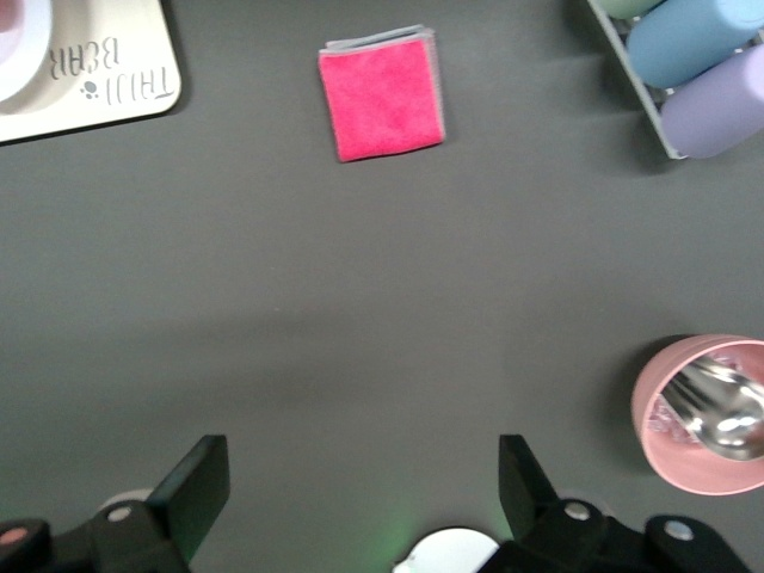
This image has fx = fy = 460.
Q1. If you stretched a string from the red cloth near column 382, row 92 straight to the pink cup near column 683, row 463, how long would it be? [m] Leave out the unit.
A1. 0.571

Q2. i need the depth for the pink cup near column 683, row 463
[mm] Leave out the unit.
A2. 564

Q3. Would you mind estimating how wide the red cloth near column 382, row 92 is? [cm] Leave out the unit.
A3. 12.4

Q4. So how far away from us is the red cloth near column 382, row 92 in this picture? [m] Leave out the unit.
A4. 0.504

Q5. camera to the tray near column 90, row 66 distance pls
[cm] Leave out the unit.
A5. 51.1

